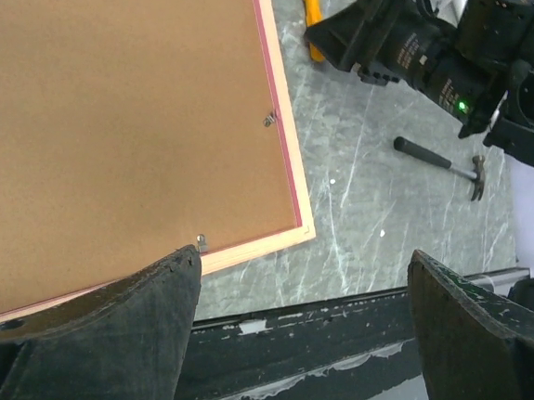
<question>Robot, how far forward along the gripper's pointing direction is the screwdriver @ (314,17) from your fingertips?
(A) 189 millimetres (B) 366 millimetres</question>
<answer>(B)</answer>
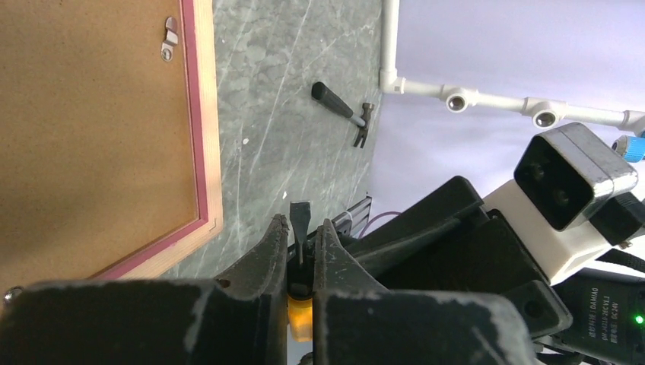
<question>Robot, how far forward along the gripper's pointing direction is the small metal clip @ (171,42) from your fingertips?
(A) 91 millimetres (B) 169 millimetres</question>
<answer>(A)</answer>
